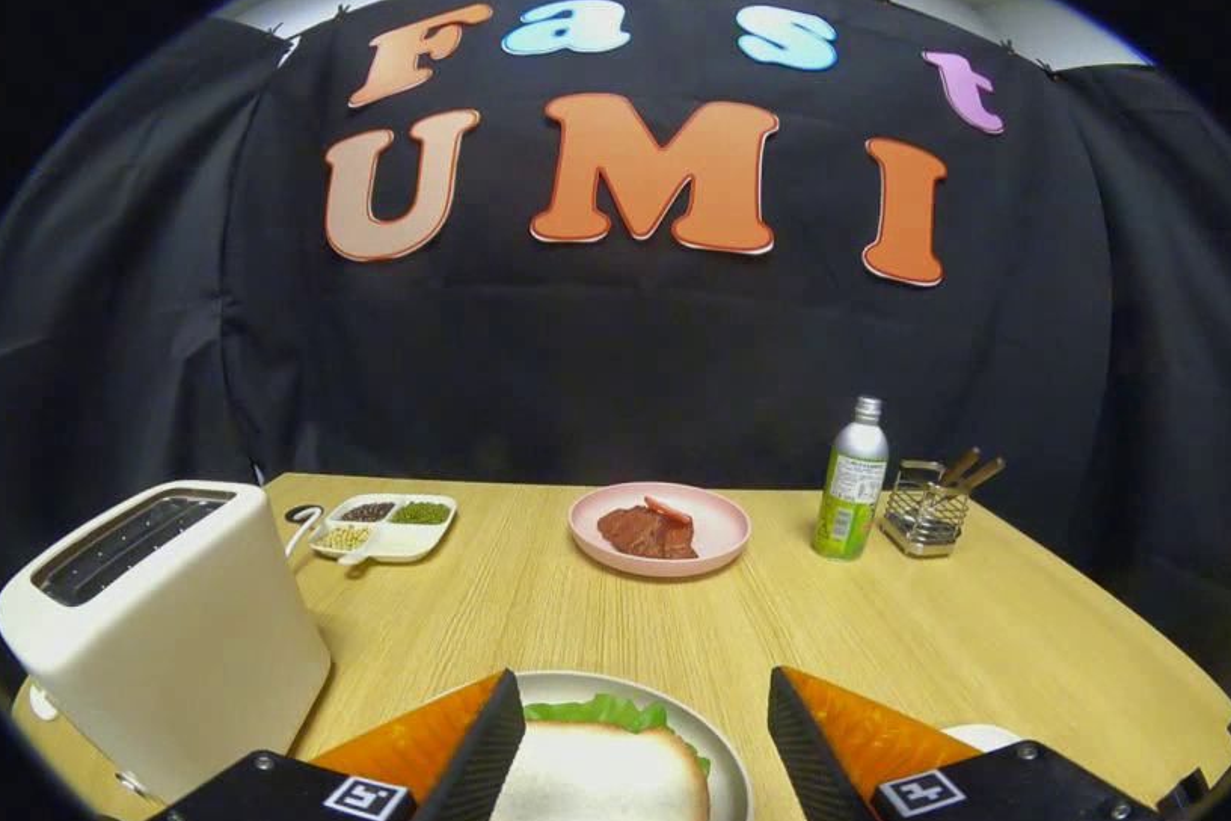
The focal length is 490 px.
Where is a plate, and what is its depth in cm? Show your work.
Pixel: (724, 527)
Opposite edges: (570, 529), (750, 529)
Size in the image = 750 − 570 = 180 px
True size ≈ 20.9 cm
Distance = focal length × true size / size in the image = 490 × 20.9 / 180 = 56.9 cm
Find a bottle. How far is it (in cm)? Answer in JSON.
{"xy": [857, 462], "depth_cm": 49.1}
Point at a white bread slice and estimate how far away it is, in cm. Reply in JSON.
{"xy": [604, 794], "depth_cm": 20.3}
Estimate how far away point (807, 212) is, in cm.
64.1
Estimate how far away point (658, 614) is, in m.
0.42
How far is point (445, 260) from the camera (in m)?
0.69
